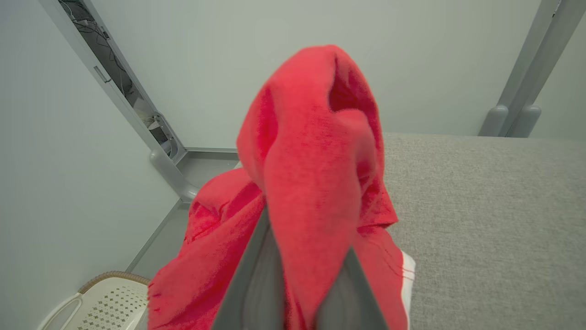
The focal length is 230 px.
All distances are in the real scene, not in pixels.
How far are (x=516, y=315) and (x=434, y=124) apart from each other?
498 mm

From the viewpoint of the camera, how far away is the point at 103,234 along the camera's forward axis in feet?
1.539

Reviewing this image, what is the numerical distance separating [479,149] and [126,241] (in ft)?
2.305

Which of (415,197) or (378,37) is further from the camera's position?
(378,37)

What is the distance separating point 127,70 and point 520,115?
3.411ft

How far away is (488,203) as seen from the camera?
0.648 ft

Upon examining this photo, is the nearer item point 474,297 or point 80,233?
point 474,297

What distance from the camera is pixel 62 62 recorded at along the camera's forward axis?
0.370 meters

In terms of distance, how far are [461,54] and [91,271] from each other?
2.915ft

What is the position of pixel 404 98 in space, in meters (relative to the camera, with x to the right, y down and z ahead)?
(0.266, -0.141, 0.525)

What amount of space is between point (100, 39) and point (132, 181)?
41.9 centimetres

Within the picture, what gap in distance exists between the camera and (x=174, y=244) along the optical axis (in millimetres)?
587

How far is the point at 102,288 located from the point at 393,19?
0.819 metres

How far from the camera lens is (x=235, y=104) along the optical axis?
0.666 metres

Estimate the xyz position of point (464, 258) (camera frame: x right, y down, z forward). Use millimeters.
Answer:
(133, 78, 167)

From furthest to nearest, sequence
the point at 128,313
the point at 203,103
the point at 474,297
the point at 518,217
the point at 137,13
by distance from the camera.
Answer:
the point at 203,103 > the point at 137,13 > the point at 128,313 > the point at 518,217 > the point at 474,297

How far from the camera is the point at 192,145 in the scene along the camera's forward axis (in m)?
0.848

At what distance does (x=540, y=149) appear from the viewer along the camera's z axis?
0.803 ft

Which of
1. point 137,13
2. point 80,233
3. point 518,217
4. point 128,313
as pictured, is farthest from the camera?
point 137,13

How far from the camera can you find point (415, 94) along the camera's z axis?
0.514 m

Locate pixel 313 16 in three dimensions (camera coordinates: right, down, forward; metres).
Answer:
(0.044, -0.294, 0.460)

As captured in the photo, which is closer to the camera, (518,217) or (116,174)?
(518,217)

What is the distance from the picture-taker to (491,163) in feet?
0.772
